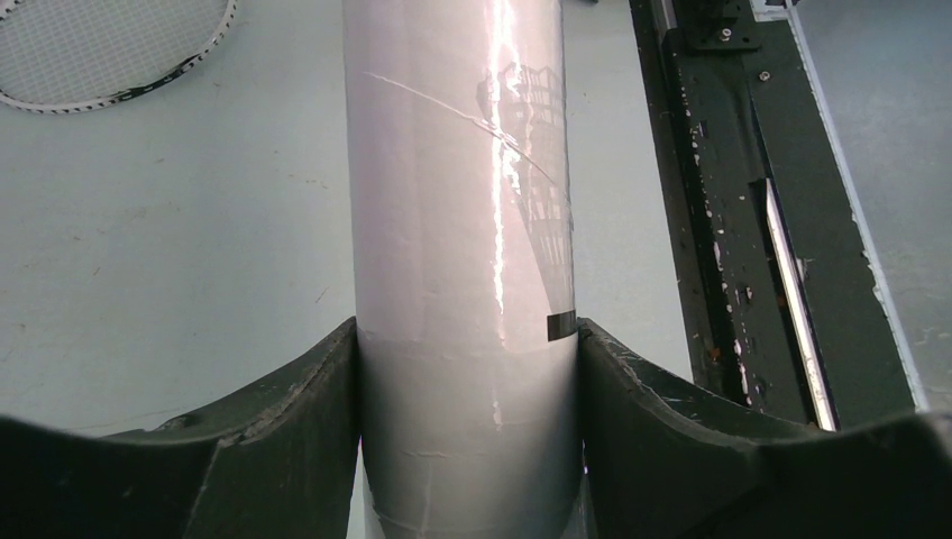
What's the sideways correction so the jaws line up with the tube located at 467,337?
0.1 cm to the left

